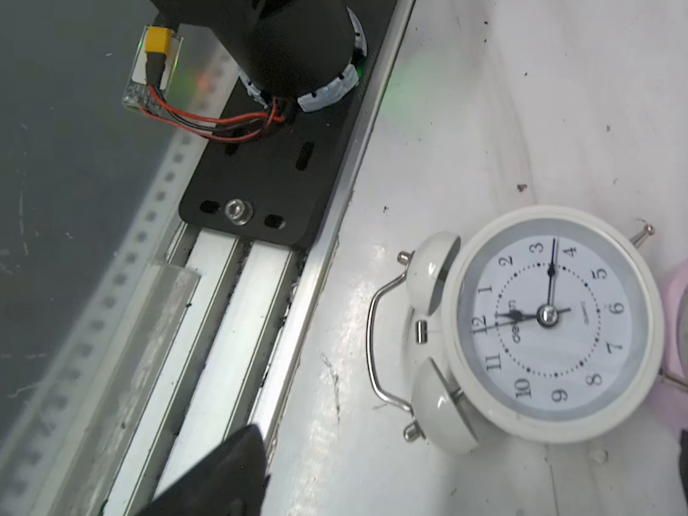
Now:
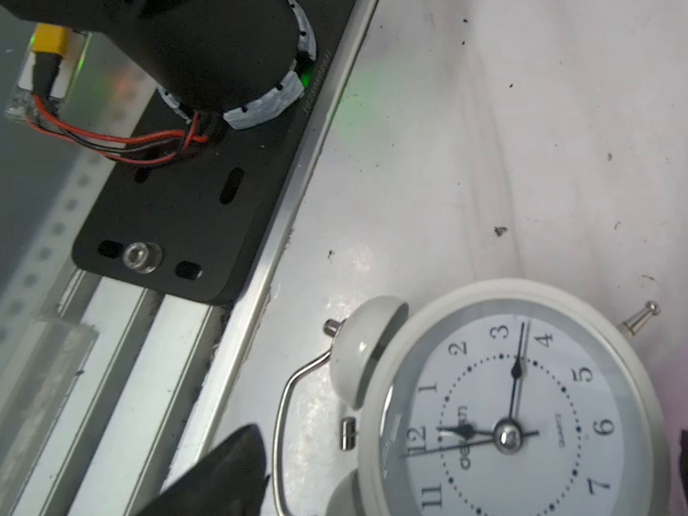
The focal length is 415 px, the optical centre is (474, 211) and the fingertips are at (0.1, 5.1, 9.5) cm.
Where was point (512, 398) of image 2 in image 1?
[549, 290]
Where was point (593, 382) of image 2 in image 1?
[608, 278]
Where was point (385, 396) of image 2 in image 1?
[458, 293]
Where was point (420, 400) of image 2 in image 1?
[479, 298]
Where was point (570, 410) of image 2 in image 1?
[591, 298]
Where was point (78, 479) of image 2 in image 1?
[191, 388]
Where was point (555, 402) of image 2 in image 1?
[580, 293]
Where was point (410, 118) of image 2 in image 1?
[445, 101]
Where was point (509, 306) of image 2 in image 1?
[544, 225]
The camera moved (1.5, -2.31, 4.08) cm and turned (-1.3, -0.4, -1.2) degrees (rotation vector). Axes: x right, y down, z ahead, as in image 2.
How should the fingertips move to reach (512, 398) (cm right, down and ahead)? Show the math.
Same point in image 1: (549, 290)
Lens distortion: small
With the camera's turn undone = (549, 290) rotated by (1.3, 0.4, 1.2) degrees = (550, 282)
Shift in y = 282 - 398 = -116 px
Pixels from centre = 282 - 211 = 71 px
Depth = (focal length * move down - pixels from centre * move ahead) / shift = (415 * (-2.31) - 71 * 4.08) / (-116) = (-958.65 - 289.68) / (-116) = -1248.33 / (-116) = 10.8 cm
Right of the camera ≈ 1.0 cm
Down from the camera ≈ 4.5 cm
Offset = (right, down, depth) - fingertips = (1.0, 4.5, 10.8) - (0.1, 5.1, 9.5) = (0.9, -0.6, 1.3) cm
Between the fingers? maybe
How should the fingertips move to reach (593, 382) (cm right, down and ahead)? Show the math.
Same point in image 1: (608, 278)
Lens distortion: small
With the camera's turn undone = (608, 278) rotated by (1.3, 0.4, 1.2) degrees = (609, 271)
Shift in y = 271 - 382 = -111 px
Pixels from centre = 271 - 211 = 60 px
Depth = (focal length * move down - pixels from centre * move ahead) / shift = (415 * (-2.31) - 60 * 4.08) / (-111) = (-958.65 - 244.8) / (-111) = -1203.45 / (-111) = 10.8 cm
Right of the camera ≈ 3.1 cm
Down from the camera ≈ 4.2 cm
Offset = (right, down, depth) - fingertips = (3.1, 4.2, 10.8) - (0.1, 5.1, 9.5) = (3.0, -0.9, 1.3) cm
Between the fingers? no
